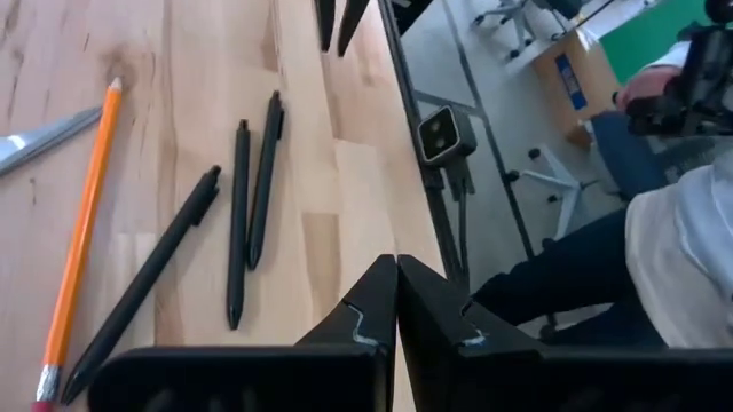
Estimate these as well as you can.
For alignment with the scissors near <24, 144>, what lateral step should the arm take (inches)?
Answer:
left: 7.5 in
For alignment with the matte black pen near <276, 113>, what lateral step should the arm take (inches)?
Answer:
left: 3.2 in
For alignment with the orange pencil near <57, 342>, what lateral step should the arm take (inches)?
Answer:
left: 6.1 in
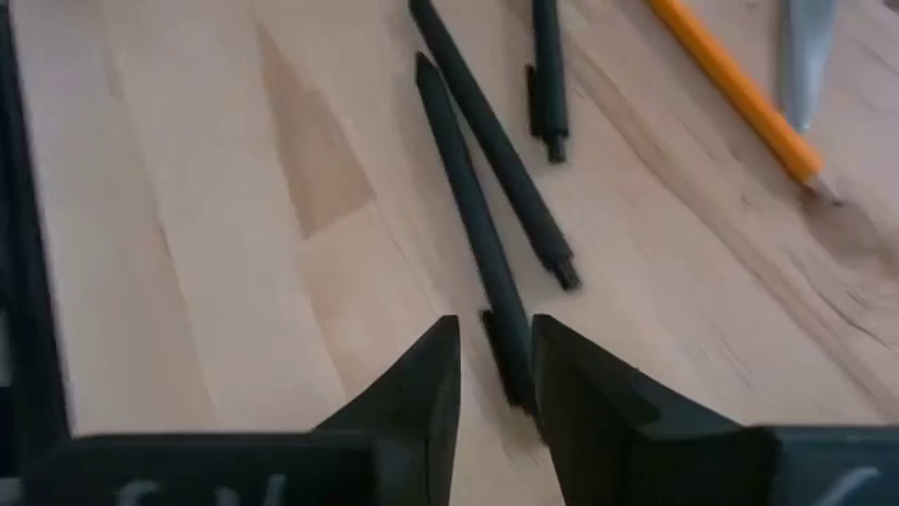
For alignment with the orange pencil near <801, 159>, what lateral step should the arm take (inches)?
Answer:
right: 3.7 in
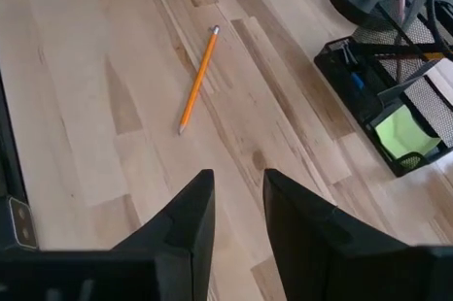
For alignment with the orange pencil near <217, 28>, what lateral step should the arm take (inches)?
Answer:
left: 0.2 in
